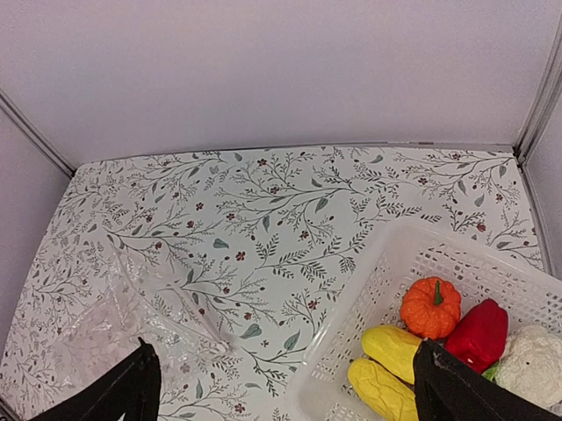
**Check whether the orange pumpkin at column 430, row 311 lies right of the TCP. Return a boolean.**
true

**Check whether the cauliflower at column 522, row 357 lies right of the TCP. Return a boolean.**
true

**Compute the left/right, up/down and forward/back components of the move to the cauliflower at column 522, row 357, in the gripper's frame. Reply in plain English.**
In the gripper frame, the offset from the fingertips to the cauliflower at column 522, row 357 is 27.1 cm right, 16.5 cm down and 7.7 cm forward.

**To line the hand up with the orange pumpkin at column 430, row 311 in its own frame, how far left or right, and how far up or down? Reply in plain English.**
To line the gripper up with the orange pumpkin at column 430, row 311 in its own frame, it should move 17.2 cm right and 15.1 cm down.

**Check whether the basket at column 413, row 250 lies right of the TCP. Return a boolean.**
true

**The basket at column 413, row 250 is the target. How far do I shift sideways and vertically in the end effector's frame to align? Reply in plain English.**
The sideways and vertical offset from the gripper's axis to the basket at column 413, row 250 is 16.5 cm right and 11.1 cm down.

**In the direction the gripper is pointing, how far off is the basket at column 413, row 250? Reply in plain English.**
The approach-axis offset between the TCP and the basket at column 413, row 250 is 23.4 cm.

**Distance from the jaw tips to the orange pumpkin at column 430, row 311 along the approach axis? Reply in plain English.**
Along where the gripper points, the separation between its tips and the orange pumpkin at column 430, row 311 is 16.2 cm.

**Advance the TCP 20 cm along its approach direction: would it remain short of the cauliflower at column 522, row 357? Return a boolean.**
false

